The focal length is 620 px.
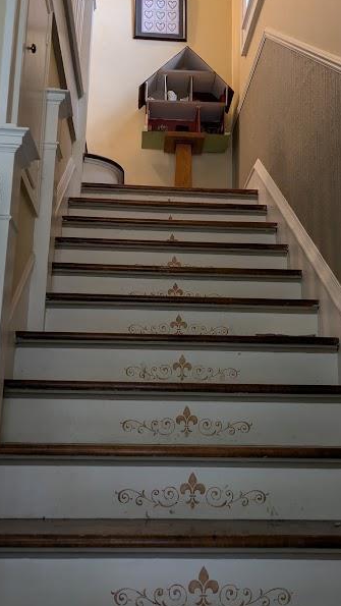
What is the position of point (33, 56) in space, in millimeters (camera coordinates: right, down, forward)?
(-427, -765, 1906)

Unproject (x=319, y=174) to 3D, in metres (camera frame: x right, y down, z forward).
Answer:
(0.58, -0.50, 2.40)

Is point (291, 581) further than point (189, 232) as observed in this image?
No

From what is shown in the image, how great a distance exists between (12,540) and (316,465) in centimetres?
72

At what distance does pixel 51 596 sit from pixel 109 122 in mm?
4289

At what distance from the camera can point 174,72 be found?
478 cm

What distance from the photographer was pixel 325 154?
2.32 m

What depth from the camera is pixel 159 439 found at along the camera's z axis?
169 centimetres

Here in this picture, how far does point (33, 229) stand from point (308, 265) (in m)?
1.05

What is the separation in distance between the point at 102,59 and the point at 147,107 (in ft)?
2.50

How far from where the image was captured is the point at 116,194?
3.42m

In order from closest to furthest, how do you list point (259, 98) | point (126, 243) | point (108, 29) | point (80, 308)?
point (80, 308), point (126, 243), point (259, 98), point (108, 29)

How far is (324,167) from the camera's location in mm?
2335

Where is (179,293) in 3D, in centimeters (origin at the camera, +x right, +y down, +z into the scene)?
(4, -4, 243)

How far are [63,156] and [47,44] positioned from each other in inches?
26.9

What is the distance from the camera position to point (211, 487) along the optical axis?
4.86 feet

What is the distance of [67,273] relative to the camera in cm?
242

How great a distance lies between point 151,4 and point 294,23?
269cm

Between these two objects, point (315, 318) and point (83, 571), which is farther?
point (315, 318)

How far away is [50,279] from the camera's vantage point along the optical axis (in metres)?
2.37

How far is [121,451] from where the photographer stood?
146 cm

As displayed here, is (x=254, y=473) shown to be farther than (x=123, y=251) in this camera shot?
No

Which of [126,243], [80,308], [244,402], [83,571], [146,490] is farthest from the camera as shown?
[126,243]
